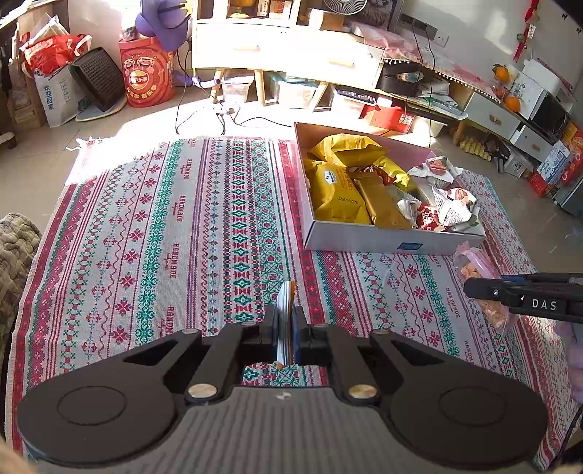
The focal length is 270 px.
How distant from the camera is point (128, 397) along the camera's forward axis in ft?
0.17

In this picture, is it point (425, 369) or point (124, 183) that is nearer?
point (425, 369)

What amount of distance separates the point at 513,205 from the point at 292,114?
1316 mm

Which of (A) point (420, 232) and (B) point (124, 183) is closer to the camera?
(A) point (420, 232)

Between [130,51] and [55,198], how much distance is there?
0.68m

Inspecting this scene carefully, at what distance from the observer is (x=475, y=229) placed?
0.935 ft

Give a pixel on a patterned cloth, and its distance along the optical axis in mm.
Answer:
(164, 226), 274 mm

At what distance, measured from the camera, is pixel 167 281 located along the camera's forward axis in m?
0.24

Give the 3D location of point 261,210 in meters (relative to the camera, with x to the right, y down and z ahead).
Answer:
(-0.026, -0.046, 0.314)

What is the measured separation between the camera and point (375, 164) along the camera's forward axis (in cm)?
35.4

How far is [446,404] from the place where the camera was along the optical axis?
4.9 cm

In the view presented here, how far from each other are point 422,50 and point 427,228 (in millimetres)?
1120

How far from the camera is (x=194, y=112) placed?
1.00m

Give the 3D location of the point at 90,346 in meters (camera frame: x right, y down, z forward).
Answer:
(-0.173, 0.087, 0.187)

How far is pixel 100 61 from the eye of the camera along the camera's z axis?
825mm

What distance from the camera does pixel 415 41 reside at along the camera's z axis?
851 millimetres

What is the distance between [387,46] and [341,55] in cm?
20.9

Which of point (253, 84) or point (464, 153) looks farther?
point (464, 153)
